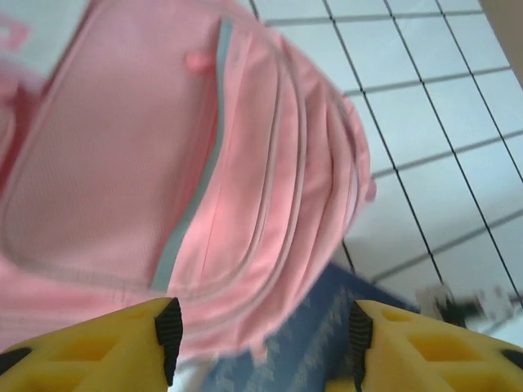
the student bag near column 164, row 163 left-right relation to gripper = left
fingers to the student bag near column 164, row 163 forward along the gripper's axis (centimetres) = 13
